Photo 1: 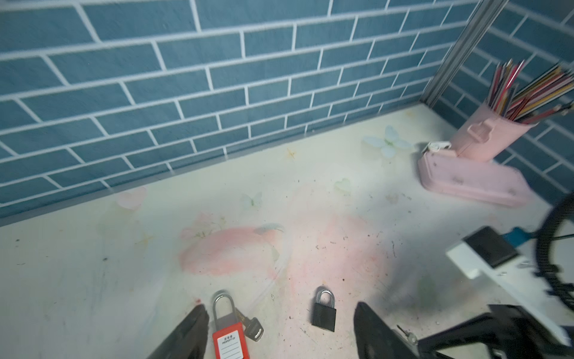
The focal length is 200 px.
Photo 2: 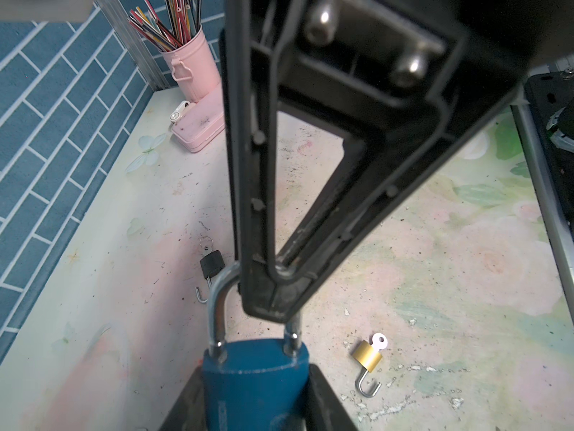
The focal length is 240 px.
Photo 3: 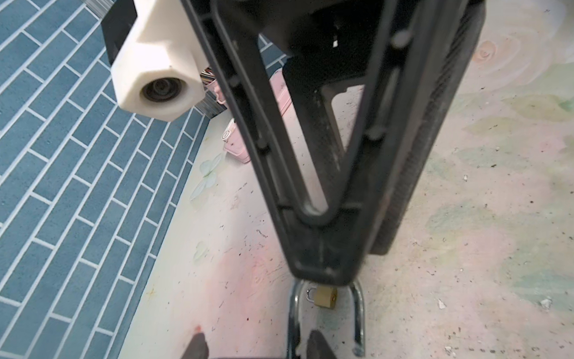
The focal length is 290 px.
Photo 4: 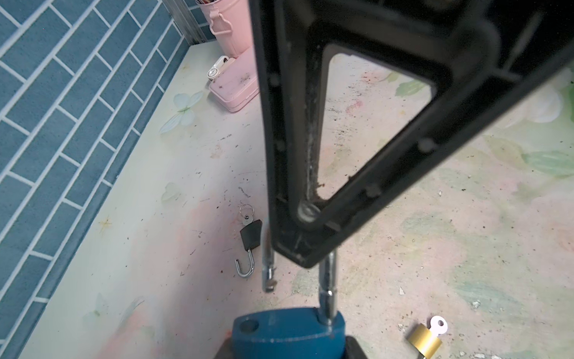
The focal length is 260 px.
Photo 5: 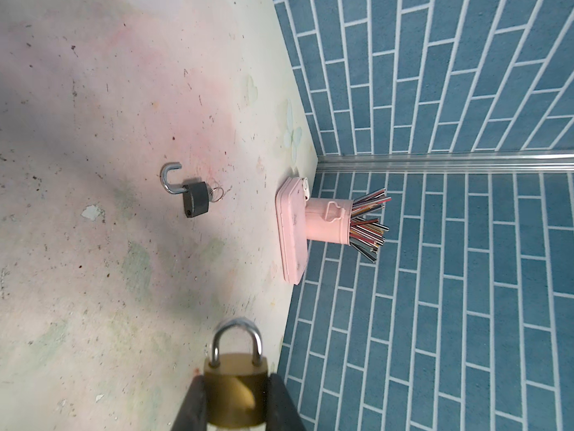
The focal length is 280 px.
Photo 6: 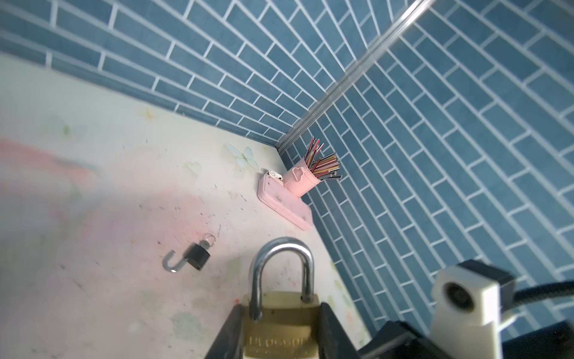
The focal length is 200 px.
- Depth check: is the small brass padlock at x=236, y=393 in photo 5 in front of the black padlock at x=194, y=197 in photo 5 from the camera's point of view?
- yes
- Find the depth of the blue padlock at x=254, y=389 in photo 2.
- 7.4cm
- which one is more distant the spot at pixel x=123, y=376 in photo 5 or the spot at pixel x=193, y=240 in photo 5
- the spot at pixel x=193, y=240 in photo 5
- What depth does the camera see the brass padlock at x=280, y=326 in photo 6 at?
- 8.7cm
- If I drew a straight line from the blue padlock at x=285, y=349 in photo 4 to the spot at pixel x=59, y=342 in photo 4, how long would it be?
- 47.5cm
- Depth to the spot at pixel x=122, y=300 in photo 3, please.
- 55.1cm
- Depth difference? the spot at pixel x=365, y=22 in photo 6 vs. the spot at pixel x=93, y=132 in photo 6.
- 22.0cm
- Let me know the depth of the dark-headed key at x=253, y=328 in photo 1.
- 28.8cm
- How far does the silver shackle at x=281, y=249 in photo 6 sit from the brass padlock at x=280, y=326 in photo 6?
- 3.3cm
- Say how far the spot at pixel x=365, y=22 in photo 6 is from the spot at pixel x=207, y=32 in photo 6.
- 42.7cm
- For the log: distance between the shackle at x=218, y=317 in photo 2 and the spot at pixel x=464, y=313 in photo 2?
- 27.3cm
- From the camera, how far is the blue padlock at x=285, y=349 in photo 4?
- 7.6cm
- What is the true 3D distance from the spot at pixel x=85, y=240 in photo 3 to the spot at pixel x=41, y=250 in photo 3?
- 6.9cm
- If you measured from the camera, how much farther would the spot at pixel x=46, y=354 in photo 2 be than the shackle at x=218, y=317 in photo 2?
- 23.9cm
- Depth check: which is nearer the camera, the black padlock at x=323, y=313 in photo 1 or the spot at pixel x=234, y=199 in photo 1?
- the black padlock at x=323, y=313 in photo 1
